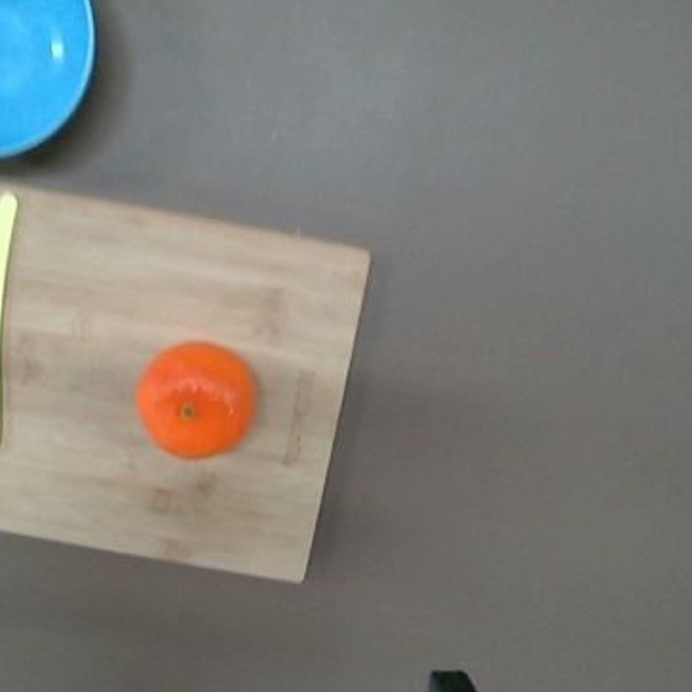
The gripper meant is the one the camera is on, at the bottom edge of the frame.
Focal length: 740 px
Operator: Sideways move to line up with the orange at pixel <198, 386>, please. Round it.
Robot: left by 3 centimetres
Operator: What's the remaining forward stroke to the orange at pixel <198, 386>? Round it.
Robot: 28 centimetres
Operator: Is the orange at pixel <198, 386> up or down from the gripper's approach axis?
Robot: up
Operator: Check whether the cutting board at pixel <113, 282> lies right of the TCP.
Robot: no
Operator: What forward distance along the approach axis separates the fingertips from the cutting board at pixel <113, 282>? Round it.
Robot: 33 centimetres
